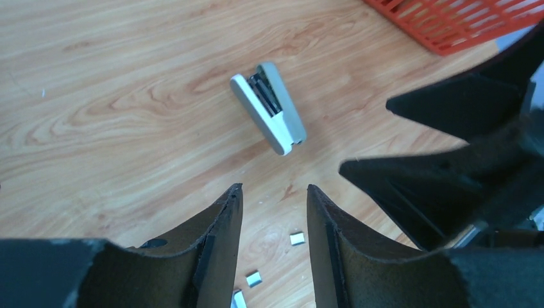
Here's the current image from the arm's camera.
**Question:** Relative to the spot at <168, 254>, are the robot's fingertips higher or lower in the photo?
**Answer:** Higher.

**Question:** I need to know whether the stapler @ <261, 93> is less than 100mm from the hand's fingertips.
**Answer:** No.

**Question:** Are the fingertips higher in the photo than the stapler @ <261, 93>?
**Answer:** No.

